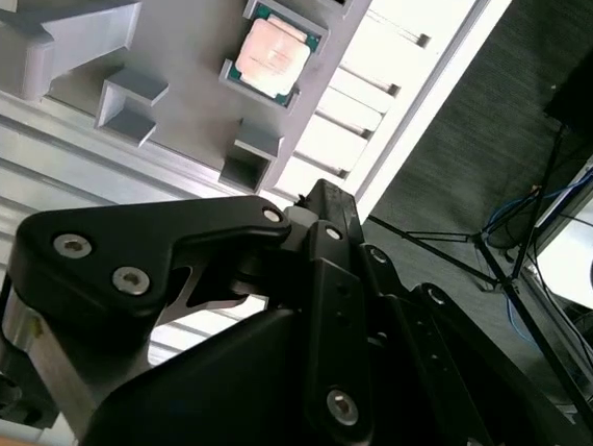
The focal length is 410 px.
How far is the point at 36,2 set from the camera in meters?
0.29

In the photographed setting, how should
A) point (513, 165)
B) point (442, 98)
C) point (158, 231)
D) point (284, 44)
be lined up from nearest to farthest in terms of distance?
point (158, 231)
point (284, 44)
point (442, 98)
point (513, 165)

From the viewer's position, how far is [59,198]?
0.37m

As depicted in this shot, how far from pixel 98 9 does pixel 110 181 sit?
0.16 meters

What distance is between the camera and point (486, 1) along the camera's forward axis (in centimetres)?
28.7

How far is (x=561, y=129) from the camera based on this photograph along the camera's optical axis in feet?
3.79

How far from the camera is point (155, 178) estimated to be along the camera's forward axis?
36.2cm

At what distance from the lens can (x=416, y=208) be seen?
1.34 metres

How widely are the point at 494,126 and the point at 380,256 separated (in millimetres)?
1229

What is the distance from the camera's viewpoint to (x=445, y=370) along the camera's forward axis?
81 mm

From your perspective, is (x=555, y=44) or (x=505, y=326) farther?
(x=505, y=326)

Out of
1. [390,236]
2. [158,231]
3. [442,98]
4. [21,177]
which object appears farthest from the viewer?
[390,236]

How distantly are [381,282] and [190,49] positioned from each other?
25.7 cm

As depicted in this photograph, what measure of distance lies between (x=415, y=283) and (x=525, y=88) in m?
0.72

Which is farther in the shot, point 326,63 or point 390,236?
point 390,236

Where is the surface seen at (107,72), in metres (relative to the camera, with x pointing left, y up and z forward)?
(0.142, 0.113, 0.311)

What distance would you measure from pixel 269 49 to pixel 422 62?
4.54 inches

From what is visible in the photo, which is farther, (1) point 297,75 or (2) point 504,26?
(2) point 504,26

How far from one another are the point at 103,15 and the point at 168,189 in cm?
15.6

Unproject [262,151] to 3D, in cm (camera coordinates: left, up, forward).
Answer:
(2.4, 5.1, 30.0)

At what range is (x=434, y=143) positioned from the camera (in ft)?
4.01

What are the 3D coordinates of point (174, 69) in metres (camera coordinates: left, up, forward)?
(0.091, 0.114, 0.308)

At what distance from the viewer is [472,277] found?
1.47m
